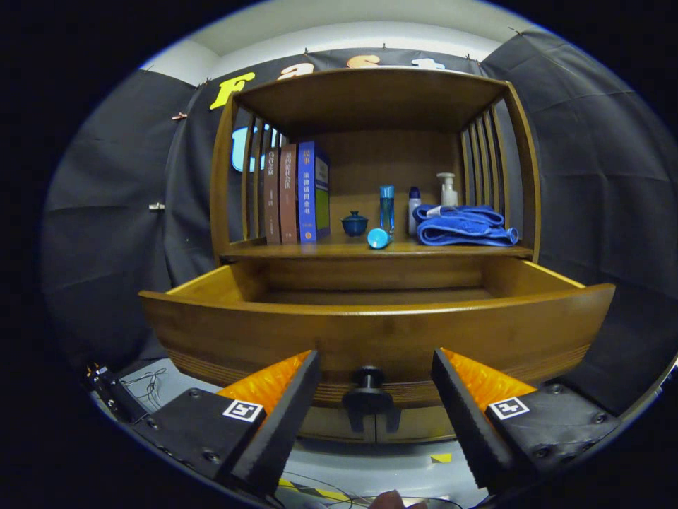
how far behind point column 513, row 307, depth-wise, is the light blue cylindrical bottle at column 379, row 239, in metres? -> 0.223 m
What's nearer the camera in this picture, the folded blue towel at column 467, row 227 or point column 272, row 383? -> Point column 272, row 383
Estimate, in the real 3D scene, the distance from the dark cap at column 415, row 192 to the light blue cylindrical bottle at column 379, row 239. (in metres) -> 0.264 m
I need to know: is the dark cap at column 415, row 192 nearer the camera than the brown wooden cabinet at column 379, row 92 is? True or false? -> False
